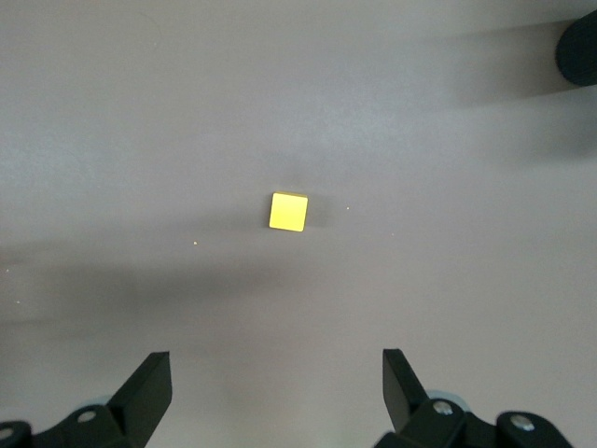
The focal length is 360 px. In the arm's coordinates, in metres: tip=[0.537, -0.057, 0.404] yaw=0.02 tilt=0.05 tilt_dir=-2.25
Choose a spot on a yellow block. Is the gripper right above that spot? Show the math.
Yellow block: pixel (288, 212)
Going straight down, the gripper lands at: (298, 229)
Offset right in the image: about -0.013 m
Offset up in the image: about 0.025 m
Image right, in the arm's axes = (cos(yaw), sin(yaw)) = (cos(0.02), sin(0.02)) = (1.000, 0.020)
Image up, in the arm's axes = (-sin(yaw), cos(yaw)) = (-0.020, 1.000)
Move = offset right * image right + offset up * image up = -0.013 * (1.000, 0.020) + 0.025 * (-0.020, 1.000) = (-0.013, 0.025) m
Target = tip + move = (0.537, -0.057) + (-0.013, 0.025) = (0.524, -0.032) m
Distance to move = sqrt((-0.013)^2 + 0.025^2) = 0.028 m
Lined up (within 0.02 m)? 0.028 >= 0.02, so no
